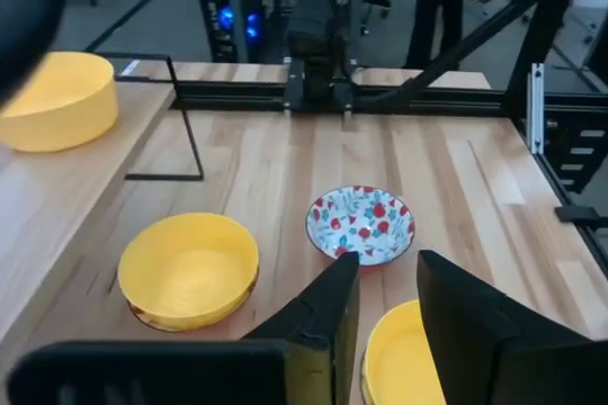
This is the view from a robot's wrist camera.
gripper advance to level with the yellow mini bowl @ 399,367: 154 mm.
the yellow mini bowl @ 399,367 lateral side: Right.
